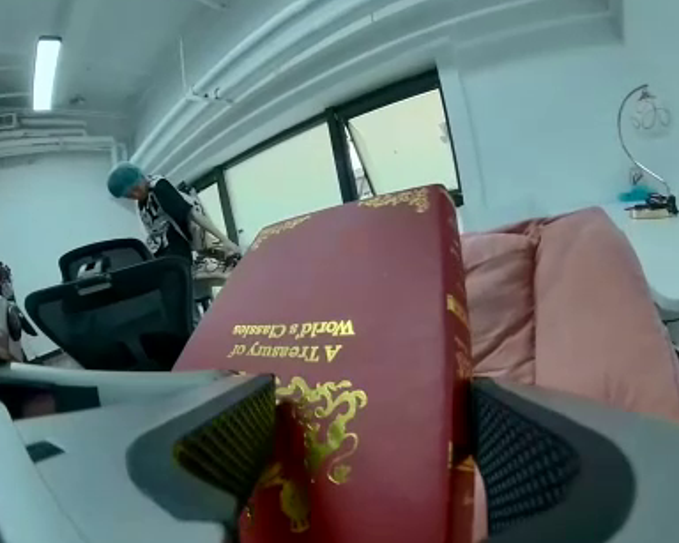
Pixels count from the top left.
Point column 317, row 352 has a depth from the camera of 4.2 inches.
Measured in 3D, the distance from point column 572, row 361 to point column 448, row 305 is 11.5 inches.
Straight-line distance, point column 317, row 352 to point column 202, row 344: 2.9 inches.
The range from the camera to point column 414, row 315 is 3.8 inches.
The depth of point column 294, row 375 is 4.1 inches.
